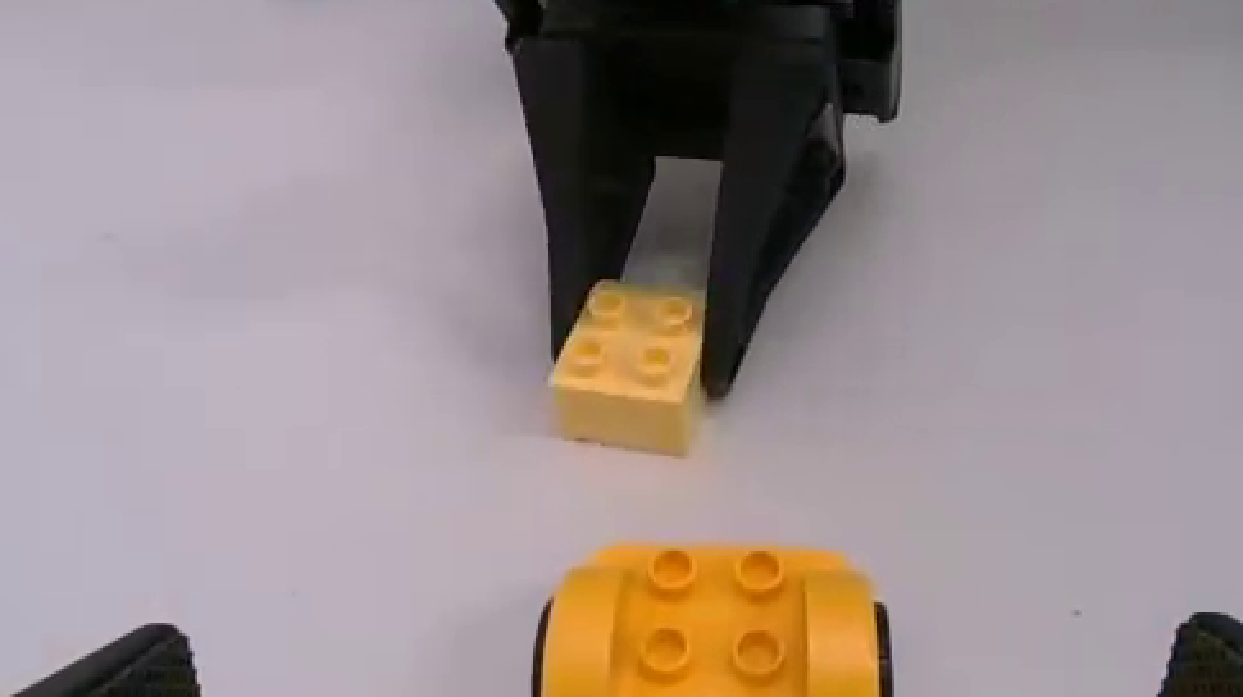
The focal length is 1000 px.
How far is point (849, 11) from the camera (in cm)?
23.5
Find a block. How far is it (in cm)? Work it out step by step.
Pixel: (624, 380)
Edges: (619, 444), (640, 287)
Span in the image = √((640 - 619)² + (444 - 287)²) = 158 px
Actual span ≈ 3.8 cm
Depth = focal length · actual span / span in the image = 1000 · 3.8 / 158 = 24.1 cm
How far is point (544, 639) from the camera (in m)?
0.174
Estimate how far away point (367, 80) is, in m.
0.372
